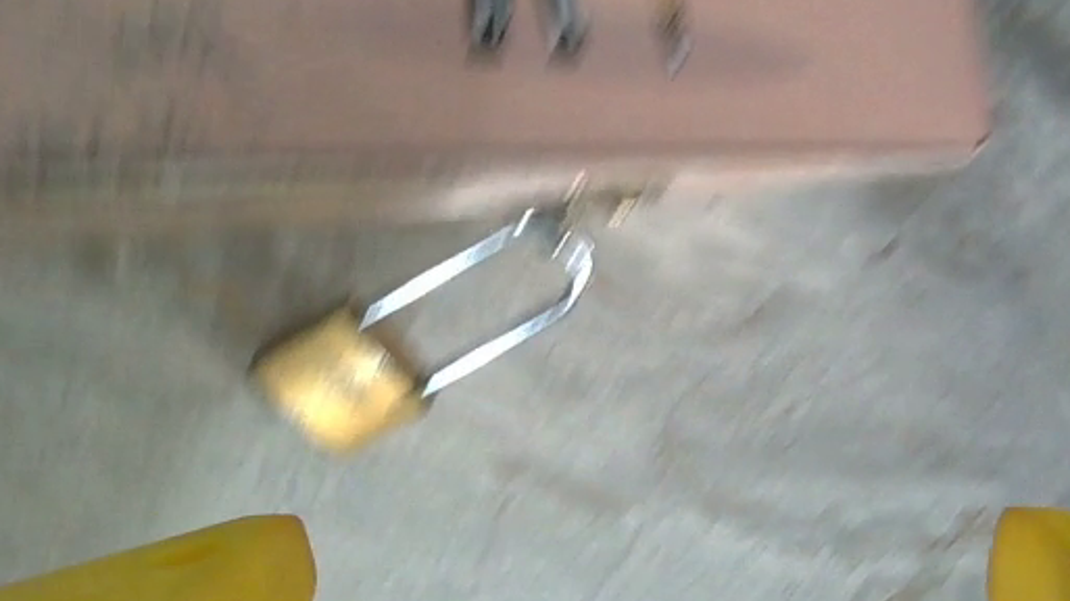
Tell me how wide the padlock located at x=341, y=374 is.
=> Around 2.7 centimetres, I'd say.
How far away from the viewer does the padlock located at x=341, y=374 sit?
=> Maybe 17.2 centimetres.
